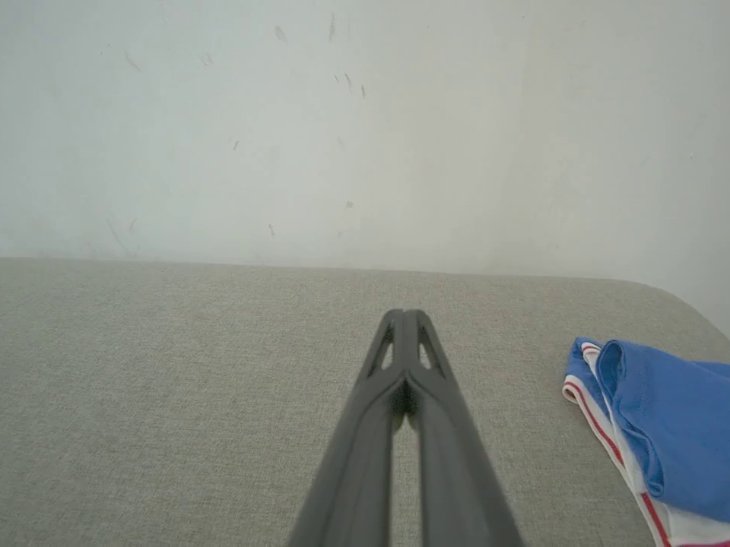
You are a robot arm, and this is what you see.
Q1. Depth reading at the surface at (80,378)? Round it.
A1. Approximately 30 centimeters.

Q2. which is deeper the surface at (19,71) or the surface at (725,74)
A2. The surface at (19,71).

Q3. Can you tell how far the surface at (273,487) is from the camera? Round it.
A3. Approximately 22 centimeters.

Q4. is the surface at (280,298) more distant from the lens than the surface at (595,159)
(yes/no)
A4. No.

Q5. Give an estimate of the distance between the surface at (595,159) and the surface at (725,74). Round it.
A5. Approximately 17 centimeters.

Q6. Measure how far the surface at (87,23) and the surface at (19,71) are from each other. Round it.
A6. Approximately 14 centimeters.

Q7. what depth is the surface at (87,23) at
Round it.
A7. Approximately 49 centimeters.

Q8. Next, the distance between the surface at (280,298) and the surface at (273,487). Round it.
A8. Approximately 21 centimeters.

